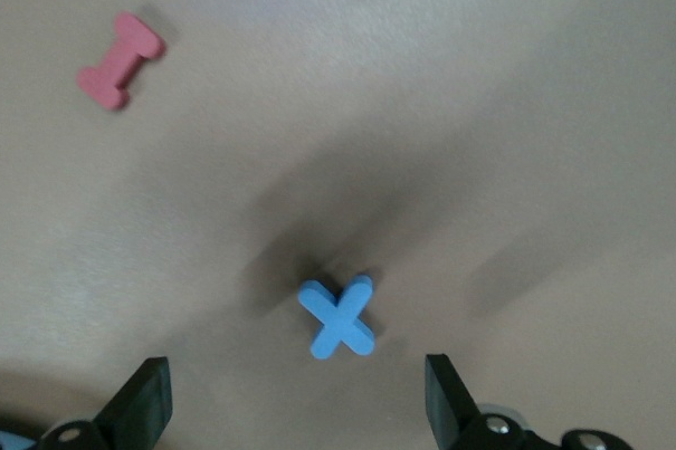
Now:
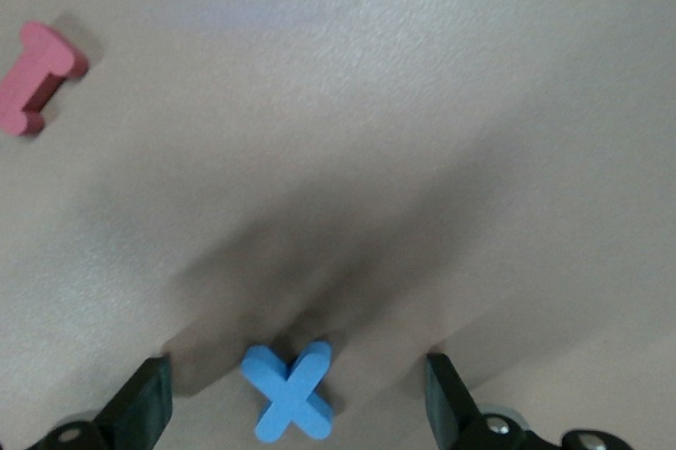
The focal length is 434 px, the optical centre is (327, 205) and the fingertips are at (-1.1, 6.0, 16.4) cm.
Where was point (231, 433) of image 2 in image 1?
[291, 351]
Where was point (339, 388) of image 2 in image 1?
[380, 312]
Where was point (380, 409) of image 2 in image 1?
[416, 328]
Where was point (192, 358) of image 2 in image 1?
[255, 289]
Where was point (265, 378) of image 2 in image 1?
[318, 305]
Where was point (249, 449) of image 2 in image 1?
[306, 365]
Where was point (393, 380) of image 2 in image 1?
[426, 305]
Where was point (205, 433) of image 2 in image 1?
[268, 352]
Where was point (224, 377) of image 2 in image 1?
[283, 304]
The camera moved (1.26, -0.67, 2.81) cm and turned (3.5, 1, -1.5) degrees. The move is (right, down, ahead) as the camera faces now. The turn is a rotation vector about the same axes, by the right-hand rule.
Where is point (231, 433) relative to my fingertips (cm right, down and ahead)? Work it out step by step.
Match in image 1: (291, 351)
Lens distortion: small
Without the rotation = (291, 351) rotated by (-3.5, -1, 1.5) degrees = (278, 380)
Shift in y = 380 - 433 = -53 px
Pixels from centre = 380 - 205 = 175 px
Depth = (focal length · move down - pixels from centre · move ahead) / shift = (434 · (-0.67) - 175 · 2.81) / (-53) = (-290.78 - 491.75) / (-53) = -782.53 / (-53) = 14.8 cm
Right of the camera = (x - centre x) · depth / focal length = (231 - 327) · 14.8 / 434 = -3.3 cm
Down from the camera = (y - centre y) · depth / focal length = (433 - 205) · 14.8 / 434 = 7.8 cm
From the fingertips = (right, down, depth) - fingertips = (-3.3, 7.8, 14.8) - (-1.1, 6.0, 16.4) = (-2.2, 1.8, -1.6) cm
Is that point where the fingertips would close? maybe
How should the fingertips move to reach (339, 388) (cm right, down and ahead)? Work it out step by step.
Match in image 1: (380, 312)
Lens distortion: small
Without the rotation = (380, 312) rotated by (-3.5, -1, 1.5) degrees = (370, 342)
Shift in y = 342 - 388 = -46 px
Pixels from centre = 342 - 205 = 137 px
Depth = (focal length · move down - pixels from centre · move ahead) / shift = (434 · (-0.67) - 137 · 2.81) / (-46) = (-290.78 - 384.97) / (-46) = -675.75 / (-46) = 14.7 cm
Right of the camera = (x - centre x) · depth / focal length = (339 - 327) · 14.7 / 434 = 0.4 cm
Down from the camera = (y - centre y) · depth / focal length = (388 - 205) · 14.7 / 434 = 6.2 cm
From the fingertips = (right, down, depth) - fingertips = (0.4, 6.2, 14.7) - (-1.1, 6.0, 16.4) = (1.5, 0.2, -1.7) cm
Is that point where the fingertips would close? yes
